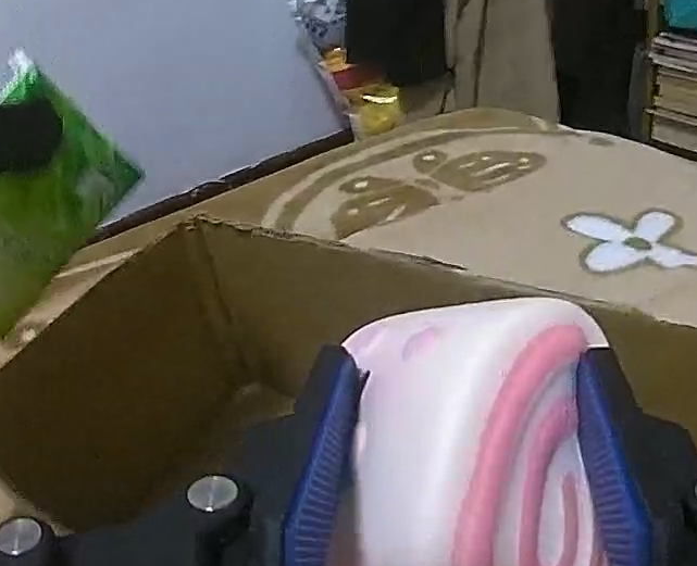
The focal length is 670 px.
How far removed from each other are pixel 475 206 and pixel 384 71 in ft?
2.516

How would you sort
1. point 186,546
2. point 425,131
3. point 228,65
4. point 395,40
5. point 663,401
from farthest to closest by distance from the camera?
point 228,65 > point 395,40 > point 425,131 > point 663,401 > point 186,546

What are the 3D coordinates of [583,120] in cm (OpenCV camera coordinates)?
(43.6, -30.2, 117.2)

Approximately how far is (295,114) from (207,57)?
0.795 feet

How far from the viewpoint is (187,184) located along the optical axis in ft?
4.353

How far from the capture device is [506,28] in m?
1.107

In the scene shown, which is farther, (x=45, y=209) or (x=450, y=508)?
(x=45, y=209)

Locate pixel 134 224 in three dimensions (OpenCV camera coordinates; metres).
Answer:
(-0.429, -0.106, 1.288)

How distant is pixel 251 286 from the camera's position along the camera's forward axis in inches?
11.64

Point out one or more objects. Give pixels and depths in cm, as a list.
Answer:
- soft pink-and-white swirl roll toy (481, 505): 8.8 cm
- box (122, 375): 27.7 cm

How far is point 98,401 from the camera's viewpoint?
266mm

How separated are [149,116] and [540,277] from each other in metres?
1.000

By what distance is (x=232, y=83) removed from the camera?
126.6 cm

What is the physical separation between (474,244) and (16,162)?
33.4 cm

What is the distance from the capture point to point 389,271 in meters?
0.244

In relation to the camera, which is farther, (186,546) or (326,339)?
(326,339)

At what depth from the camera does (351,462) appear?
10.1cm

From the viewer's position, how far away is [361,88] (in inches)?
48.46
